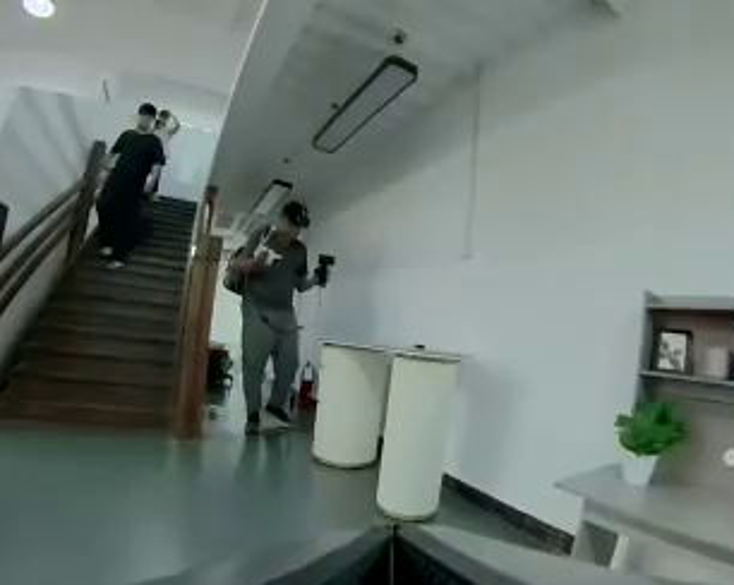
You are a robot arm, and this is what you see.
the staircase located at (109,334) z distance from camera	2.53 metres
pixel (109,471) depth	1.32 metres
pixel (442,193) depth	2.23 metres
